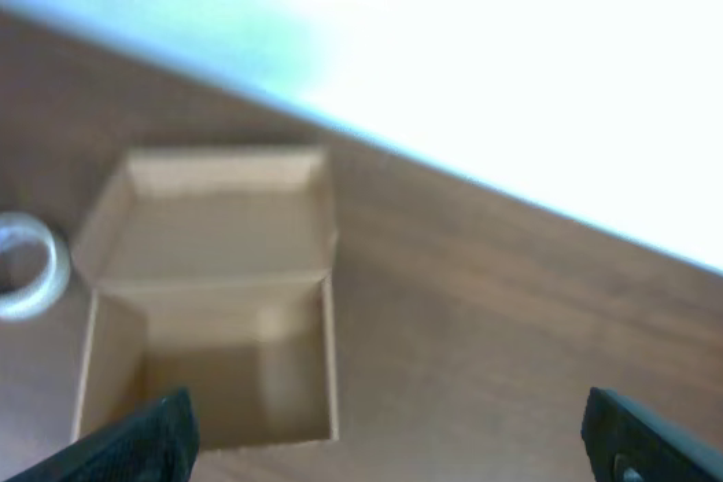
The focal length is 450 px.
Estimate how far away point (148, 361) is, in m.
0.437
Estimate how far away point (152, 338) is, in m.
0.445
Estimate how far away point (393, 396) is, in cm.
45.1
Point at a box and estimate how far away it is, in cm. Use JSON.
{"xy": [203, 246], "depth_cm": 39.8}
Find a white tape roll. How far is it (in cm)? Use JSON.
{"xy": [6, 231], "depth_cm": 45.6}
